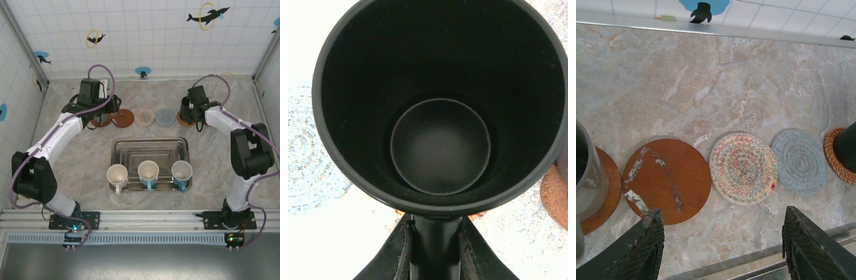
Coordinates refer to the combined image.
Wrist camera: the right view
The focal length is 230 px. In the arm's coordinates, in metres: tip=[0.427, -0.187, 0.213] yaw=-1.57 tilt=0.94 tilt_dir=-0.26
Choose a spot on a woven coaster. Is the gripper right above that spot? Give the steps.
Woven coaster: at (833, 159)
Spot straight below the gripper: (666, 233)
Error right in the picture ≈ 0.269 m
Error up in the picture ≈ 0.120 m
Picture right, in the arm's axes = (cos(yaw), sin(yaw)) = (cos(-1.57), sin(-1.57)) = (0.001, -1.000)
Picture up, in the arm's axes = (-sin(yaw), cos(yaw)) = (1.000, 0.001)
Move = error right * picture right + error up * picture up = 0.269 * (0.001, -1.000) + 0.120 * (1.000, 0.001) = (0.120, -0.269) m
Goal = tip + move = (0.427, -0.187) + (0.120, -0.269) = (0.547, -0.456) m
Distance to move = sqrt(0.120^2 + (-0.269)^2) = 0.295 m
Lined up (within 0.02 m)? 0.295 >= 0.02, so no
